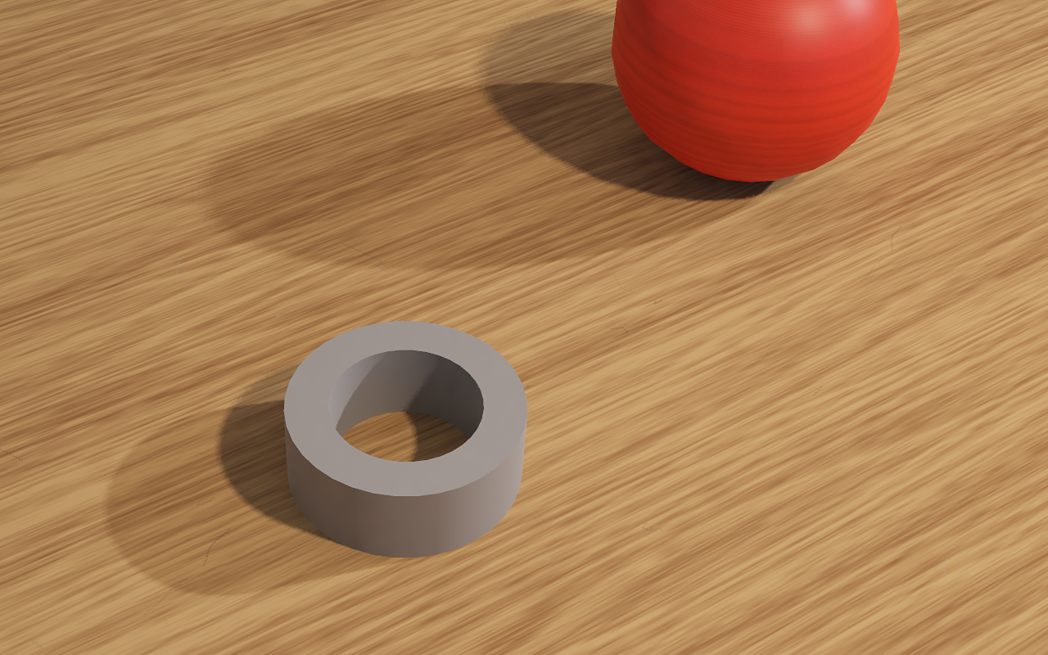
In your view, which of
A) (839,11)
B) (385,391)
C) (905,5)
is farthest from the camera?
(905,5)

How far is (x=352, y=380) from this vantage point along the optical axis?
1.153 ft

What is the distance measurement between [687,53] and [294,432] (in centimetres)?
13.5

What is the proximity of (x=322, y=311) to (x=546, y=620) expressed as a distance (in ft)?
0.330

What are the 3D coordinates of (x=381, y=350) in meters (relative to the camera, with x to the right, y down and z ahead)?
(-0.030, 0.005, 0.352)

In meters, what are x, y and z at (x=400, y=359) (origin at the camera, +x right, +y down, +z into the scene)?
(-0.026, 0.007, 0.354)

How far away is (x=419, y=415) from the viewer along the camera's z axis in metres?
0.365

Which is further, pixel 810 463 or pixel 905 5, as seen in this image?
pixel 905 5

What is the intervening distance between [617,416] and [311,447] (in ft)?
0.243

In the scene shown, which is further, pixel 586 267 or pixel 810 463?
pixel 586 267

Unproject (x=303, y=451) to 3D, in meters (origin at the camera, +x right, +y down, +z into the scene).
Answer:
(-0.044, 0.025, 0.330)

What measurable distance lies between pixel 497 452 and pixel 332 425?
34 millimetres

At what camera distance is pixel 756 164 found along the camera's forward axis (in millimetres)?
407

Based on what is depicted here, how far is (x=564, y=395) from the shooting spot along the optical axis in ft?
1.222

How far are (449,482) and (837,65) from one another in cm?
14.4

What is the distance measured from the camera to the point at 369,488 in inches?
12.76

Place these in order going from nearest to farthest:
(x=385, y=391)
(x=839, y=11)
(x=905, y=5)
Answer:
(x=385, y=391) → (x=839, y=11) → (x=905, y=5)

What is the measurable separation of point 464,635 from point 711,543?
57 mm

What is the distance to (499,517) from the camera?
34.4 centimetres

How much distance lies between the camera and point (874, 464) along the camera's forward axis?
363 mm

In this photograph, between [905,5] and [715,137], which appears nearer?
[715,137]

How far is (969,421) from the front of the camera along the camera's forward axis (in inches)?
14.74

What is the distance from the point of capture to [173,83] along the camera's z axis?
45.0 cm
